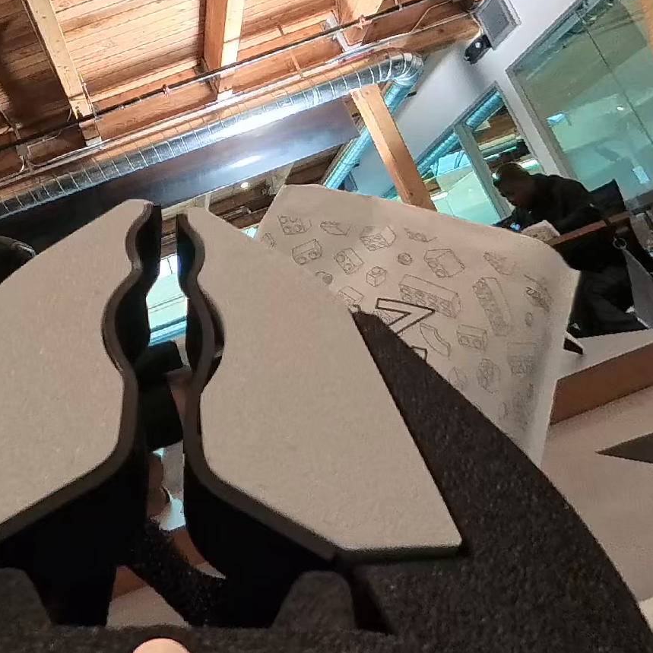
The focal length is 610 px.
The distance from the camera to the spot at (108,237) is 10.4 centimeters.
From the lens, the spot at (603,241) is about 341.0 centimeters away.
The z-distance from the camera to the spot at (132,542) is 7.7 centimeters.
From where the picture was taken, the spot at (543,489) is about 8.0 centimeters away.
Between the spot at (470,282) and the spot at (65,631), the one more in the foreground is the spot at (65,631).
